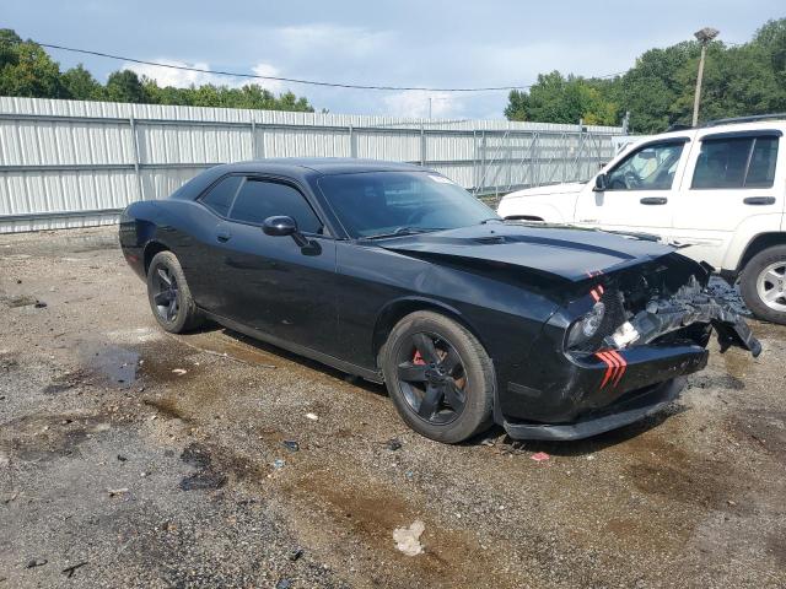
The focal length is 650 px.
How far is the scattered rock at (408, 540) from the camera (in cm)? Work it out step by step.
Endpoints: (415, 520), (415, 556)
Actual span ~ 15.8 cm
Apparent span = 556 - 520 = 36 px
Distance = focal length * actual span / apparent span = 650 * 15.8 / 36 = 285.3 cm
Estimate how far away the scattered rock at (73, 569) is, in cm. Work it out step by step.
Endpoints: (64, 574), (87, 561)
Actual span ~ 10.8 cm
Apparent span = sqrt((87 - 64)**2 + (574 - 561)**2) = 26 px
Distance = focal length * actual span / apparent span = 650 * 10.8 / 26 = 270.0 cm
